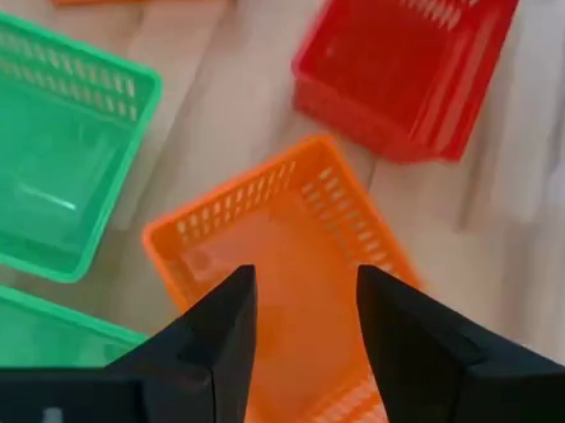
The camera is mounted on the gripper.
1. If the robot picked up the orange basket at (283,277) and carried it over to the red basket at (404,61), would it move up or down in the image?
up
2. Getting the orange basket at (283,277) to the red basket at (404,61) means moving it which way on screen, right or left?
right
